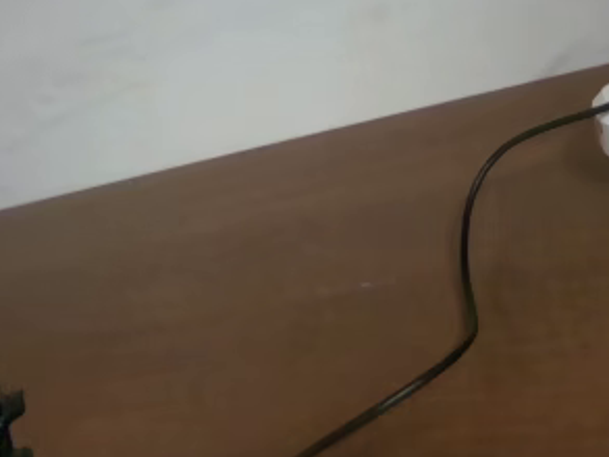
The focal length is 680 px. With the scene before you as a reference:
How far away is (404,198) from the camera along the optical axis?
499 millimetres

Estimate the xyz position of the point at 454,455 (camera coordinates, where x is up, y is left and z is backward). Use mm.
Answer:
(-100, -66, -299)

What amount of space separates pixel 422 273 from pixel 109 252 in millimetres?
303

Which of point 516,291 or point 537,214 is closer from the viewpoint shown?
point 516,291

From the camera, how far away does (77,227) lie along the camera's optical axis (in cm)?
66.7

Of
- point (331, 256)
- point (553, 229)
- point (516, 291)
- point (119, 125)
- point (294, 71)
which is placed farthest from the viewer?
point (119, 125)

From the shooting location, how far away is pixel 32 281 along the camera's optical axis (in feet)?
1.96

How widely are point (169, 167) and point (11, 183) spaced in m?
0.19

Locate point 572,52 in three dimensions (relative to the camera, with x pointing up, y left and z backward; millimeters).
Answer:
(154, -235, -571)

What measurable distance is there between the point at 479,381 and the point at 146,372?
0.21m

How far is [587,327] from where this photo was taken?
331mm

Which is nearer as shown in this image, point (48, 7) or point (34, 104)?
point (48, 7)

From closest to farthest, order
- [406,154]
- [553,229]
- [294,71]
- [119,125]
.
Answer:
[553,229]
[406,154]
[294,71]
[119,125]

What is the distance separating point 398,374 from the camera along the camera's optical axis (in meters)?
0.35

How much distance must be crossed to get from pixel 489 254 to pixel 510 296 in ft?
0.14

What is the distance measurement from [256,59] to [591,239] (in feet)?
1.19

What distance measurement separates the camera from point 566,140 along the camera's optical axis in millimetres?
486

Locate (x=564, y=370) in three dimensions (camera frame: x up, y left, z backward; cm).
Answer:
(-6.7, -12.2, -31.5)

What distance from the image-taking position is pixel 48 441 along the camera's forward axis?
16.11 inches

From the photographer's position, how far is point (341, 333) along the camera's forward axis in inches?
15.55

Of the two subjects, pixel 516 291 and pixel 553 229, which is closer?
pixel 516 291

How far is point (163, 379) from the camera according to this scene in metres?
0.42

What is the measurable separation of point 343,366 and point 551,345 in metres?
0.11
